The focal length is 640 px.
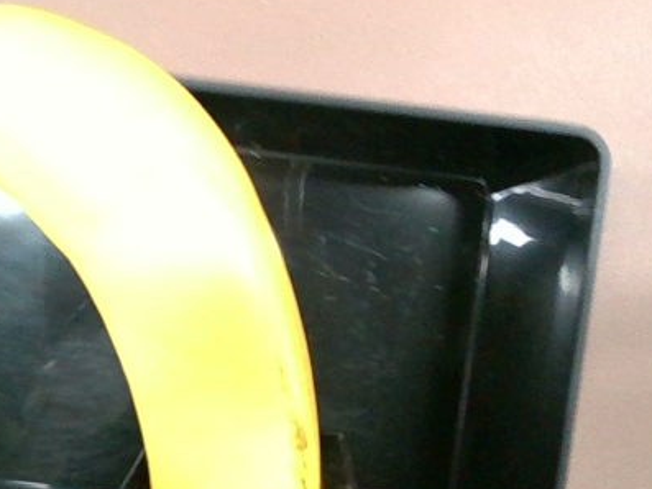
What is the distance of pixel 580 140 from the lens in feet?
0.750

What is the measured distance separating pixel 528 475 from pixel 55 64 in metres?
0.229

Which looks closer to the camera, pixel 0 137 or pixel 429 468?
pixel 0 137

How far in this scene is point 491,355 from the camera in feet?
1.026

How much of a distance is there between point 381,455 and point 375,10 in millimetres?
226

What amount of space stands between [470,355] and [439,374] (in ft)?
0.061

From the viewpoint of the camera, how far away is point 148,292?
0.379 feet

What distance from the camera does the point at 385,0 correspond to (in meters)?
0.323

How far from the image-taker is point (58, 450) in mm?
316

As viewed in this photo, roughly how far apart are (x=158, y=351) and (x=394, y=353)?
0.725 feet

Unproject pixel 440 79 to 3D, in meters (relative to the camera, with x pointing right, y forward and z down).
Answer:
(0.058, 0.326, -0.083)

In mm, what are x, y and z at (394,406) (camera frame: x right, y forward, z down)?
(35, 326, 82)

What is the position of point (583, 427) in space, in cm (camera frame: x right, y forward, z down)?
(13.2, 33.4, 9.4)

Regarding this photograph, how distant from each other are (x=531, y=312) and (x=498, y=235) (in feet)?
0.187

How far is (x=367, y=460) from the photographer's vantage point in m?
0.325

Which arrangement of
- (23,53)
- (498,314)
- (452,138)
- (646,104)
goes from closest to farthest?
(23,53), (452,138), (498,314), (646,104)

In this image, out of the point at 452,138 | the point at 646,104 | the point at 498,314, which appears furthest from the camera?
the point at 646,104

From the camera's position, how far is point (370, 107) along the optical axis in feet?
0.731

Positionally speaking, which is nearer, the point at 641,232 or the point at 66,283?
the point at 66,283

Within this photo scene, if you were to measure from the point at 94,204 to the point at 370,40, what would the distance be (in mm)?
240

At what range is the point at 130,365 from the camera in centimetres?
12.1

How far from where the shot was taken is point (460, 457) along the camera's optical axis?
1.070ft
